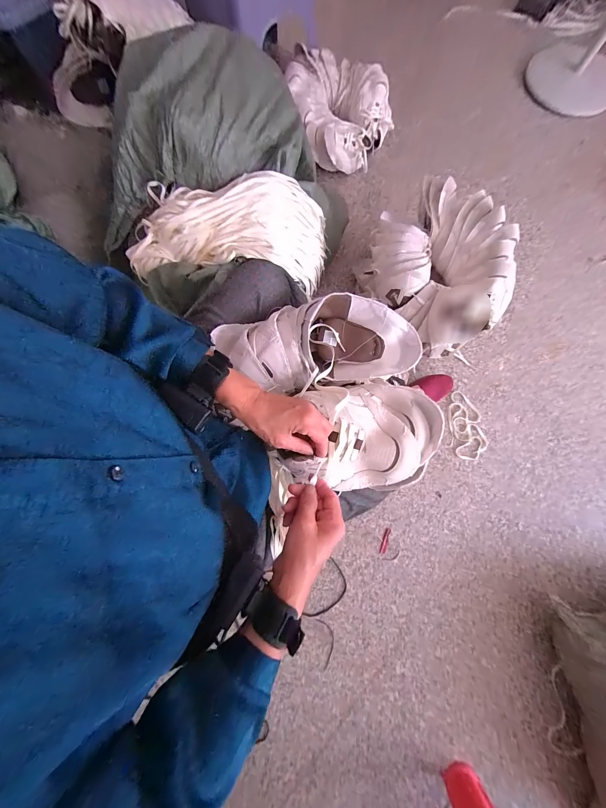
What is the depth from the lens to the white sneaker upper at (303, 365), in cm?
47.6
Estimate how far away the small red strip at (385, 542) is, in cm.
83.0
